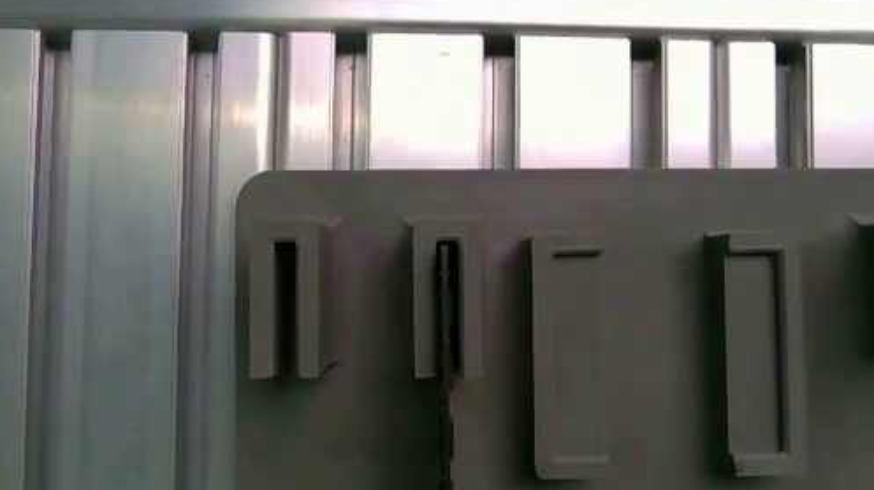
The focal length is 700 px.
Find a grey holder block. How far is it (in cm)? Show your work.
Position in the image: (753, 280)
Edges: (751, 233), (762, 475)
Apparent size = √((762 − 751)² + (475 − 233)²) = 242 px
Real size ≈ 5.8 cm
Distance from the camera = focal length × real size ÷ apparent size = 700 × 5.8 ÷ 242 = 16.8 cm
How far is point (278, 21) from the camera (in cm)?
18.3
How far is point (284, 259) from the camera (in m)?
0.155
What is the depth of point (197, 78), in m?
0.185
